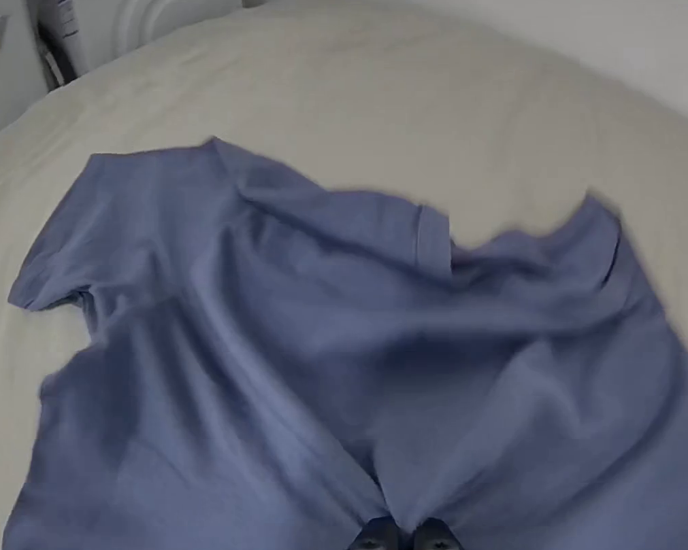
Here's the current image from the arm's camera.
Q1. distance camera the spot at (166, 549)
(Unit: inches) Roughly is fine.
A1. 5

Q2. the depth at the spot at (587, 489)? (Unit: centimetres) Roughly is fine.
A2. 13

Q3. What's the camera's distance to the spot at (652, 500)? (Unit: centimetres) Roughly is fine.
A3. 13

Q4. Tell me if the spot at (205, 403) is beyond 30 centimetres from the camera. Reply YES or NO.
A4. NO.

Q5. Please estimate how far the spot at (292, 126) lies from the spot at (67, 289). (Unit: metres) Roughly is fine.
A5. 0.24

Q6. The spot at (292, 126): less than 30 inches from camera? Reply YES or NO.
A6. YES.

